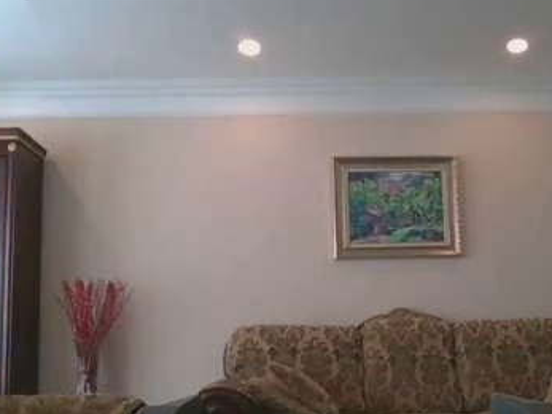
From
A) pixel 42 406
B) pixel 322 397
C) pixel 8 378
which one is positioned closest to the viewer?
pixel 42 406

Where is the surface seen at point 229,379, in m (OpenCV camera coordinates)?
(-0.229, 0.864, 3.093)

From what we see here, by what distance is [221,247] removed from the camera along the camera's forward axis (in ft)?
12.315

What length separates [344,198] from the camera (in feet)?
12.502

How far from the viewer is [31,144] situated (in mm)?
3636

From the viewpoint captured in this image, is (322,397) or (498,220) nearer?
(322,397)

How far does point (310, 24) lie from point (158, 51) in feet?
2.907

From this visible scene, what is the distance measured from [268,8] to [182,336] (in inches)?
72.97

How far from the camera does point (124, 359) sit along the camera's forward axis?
3607 millimetres

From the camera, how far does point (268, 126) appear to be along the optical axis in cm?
392.6

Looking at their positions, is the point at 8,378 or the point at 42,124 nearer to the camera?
the point at 8,378

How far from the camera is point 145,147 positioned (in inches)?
153.48

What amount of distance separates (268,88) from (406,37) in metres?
0.926

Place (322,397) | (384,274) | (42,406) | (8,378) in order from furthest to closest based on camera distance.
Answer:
(384,274) → (8,378) → (322,397) → (42,406)

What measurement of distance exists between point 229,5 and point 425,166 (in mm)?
1524

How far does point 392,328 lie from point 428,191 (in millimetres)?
913

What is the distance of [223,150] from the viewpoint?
12.768 feet

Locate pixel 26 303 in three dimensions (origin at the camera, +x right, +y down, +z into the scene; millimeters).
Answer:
(-1369, 534, 3495)

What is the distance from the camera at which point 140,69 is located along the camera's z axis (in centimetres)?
380.5

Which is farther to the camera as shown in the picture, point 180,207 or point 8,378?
point 180,207

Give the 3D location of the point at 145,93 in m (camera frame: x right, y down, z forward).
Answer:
(-0.788, -0.687, 3.953)

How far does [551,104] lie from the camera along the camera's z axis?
3929 mm

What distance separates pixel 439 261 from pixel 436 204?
0.353 m
